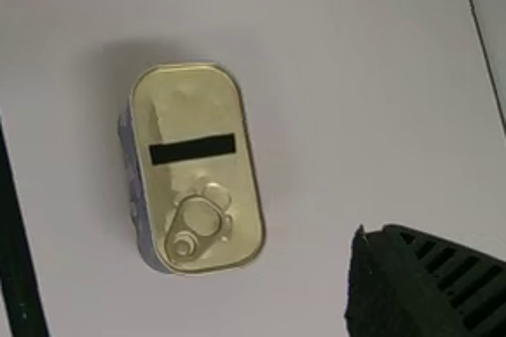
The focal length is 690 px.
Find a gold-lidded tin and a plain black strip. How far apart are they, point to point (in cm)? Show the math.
Gold-lidded tin: at (184, 126), depth ~ 32.8 cm
Plain black strip: at (218, 144), depth ~ 33.1 cm
Difference across the image ~ 1.9 cm
Depth difference = 33.1 - 32.8 = 0.3 cm
Distance = sqrt(difference across the image**2 + depth difference**2) = sqrt(1.9**2 + 0.3**2) = 1.9 cm
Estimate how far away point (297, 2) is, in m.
0.403
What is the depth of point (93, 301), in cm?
35.3
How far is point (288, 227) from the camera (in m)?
0.384
